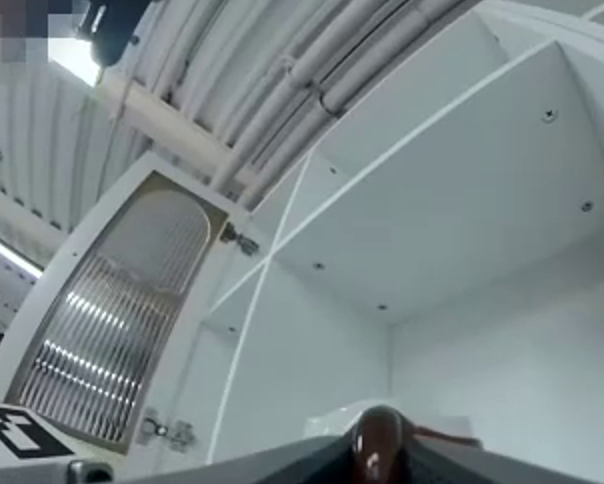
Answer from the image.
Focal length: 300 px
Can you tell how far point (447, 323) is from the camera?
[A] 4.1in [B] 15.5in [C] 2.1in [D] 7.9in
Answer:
[B]
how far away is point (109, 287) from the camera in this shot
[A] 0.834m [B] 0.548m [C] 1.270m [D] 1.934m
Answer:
[B]
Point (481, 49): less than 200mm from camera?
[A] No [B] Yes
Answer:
[A]
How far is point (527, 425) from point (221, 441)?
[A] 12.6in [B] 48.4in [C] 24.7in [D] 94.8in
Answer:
[A]
